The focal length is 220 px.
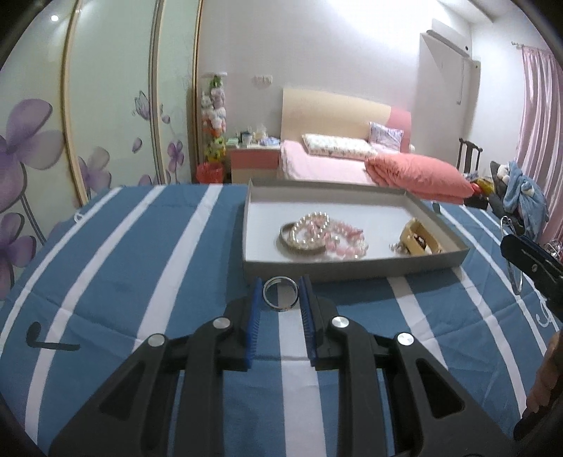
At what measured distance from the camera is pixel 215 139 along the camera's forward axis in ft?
6.142

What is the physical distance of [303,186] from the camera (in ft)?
1.235

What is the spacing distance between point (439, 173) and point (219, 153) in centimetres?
183.1

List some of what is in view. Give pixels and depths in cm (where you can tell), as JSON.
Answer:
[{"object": "pearl bracelet", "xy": [311, 229]}, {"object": "nightstand", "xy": [253, 158], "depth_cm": 185.3}, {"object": "grey tray", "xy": [351, 269], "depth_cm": 21.3}, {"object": "silver bangle", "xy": [299, 249]}, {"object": "pink bed", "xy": [334, 168], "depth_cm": 148.7}, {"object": "small silver ring", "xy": [280, 309]}]

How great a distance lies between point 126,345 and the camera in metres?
0.136

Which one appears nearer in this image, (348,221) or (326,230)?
(326,230)

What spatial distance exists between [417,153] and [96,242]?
2.928 meters

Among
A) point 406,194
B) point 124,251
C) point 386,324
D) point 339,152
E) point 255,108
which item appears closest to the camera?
point 386,324

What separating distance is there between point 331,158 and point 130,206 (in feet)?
5.287

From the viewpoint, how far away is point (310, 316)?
3.41 inches

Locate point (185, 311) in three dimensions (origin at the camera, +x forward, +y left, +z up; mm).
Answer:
(181, 90, -78)

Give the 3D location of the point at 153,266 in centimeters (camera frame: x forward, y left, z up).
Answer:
(22.3, 15.2, -4.4)

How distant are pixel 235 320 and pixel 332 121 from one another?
223.8cm

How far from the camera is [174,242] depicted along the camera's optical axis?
0.264 metres

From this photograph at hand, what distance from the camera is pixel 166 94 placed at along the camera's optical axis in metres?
1.192

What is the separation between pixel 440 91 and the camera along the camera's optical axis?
5.617 ft

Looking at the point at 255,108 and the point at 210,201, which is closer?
the point at 210,201

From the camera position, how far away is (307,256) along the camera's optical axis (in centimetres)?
25.7
